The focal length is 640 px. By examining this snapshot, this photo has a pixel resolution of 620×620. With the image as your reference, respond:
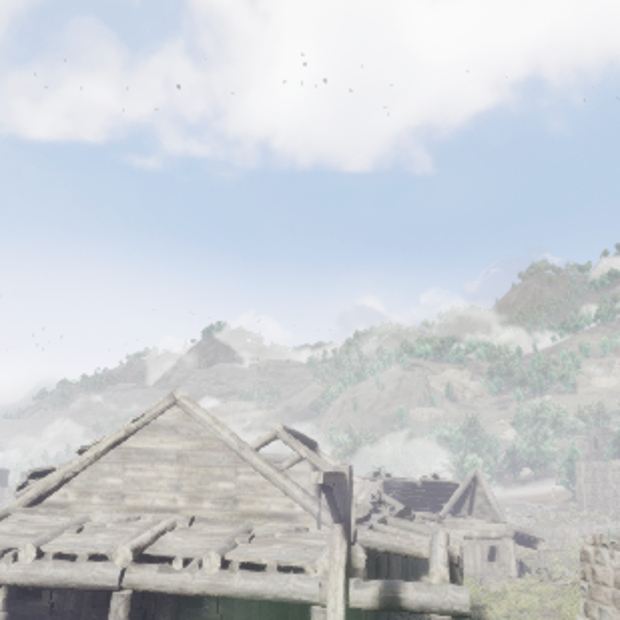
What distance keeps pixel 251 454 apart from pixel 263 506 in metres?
1.30

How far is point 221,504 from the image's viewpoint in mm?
15397

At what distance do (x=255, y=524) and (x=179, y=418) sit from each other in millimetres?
3336

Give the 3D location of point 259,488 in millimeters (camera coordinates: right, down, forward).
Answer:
(-1190, 4476, 15271)

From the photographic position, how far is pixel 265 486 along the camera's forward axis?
15.2 metres

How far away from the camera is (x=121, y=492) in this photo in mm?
16104

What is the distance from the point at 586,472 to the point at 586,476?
48cm

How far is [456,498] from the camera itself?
38177 mm

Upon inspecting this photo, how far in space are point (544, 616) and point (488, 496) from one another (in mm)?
20257

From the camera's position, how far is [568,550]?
4473cm

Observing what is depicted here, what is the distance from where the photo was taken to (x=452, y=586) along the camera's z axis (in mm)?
11724

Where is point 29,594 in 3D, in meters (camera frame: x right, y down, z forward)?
(-7.44, 7.73, 16.74)

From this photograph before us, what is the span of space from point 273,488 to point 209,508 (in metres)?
1.71

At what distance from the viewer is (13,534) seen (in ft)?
48.0

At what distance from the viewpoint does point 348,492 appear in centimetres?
1019

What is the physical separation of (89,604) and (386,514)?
901 cm

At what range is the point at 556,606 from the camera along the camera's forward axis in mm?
19392

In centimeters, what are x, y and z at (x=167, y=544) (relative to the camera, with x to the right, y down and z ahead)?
(-310, 526, 1374)
